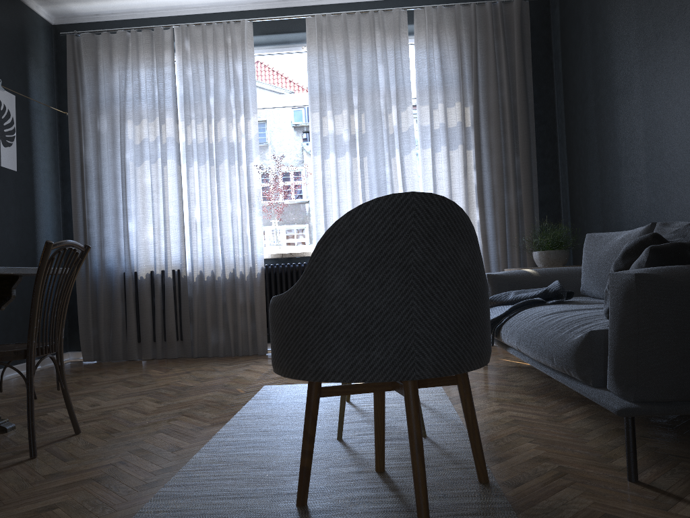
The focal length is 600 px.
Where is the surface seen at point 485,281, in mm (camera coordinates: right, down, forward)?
(382, 35, 1626)

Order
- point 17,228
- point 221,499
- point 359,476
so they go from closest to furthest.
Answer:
point 221,499
point 359,476
point 17,228

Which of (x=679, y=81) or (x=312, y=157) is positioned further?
(x=312, y=157)

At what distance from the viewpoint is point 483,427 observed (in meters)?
2.34

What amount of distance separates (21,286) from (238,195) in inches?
70.9

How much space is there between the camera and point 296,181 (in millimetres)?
5216

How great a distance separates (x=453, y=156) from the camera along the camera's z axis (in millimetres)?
4837

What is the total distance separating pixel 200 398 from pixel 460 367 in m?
2.04

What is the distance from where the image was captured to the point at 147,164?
505 centimetres

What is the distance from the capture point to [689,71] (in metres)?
2.92

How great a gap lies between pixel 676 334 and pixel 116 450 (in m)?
1.94

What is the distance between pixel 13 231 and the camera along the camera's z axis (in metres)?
4.53

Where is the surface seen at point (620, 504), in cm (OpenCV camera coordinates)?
(70, 60, 152)

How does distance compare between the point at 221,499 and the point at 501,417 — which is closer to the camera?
the point at 221,499

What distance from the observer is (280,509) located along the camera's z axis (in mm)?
1598

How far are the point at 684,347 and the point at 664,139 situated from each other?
2.01 m

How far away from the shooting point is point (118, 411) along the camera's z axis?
299cm

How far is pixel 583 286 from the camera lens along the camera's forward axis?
343cm

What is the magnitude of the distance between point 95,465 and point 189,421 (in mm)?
621

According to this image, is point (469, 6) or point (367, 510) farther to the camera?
point (469, 6)

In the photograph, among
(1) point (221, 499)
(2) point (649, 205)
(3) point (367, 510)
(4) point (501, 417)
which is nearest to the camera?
(3) point (367, 510)

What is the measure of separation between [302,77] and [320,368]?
170 inches

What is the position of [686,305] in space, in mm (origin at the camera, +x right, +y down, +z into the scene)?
(905, 97, 1584)
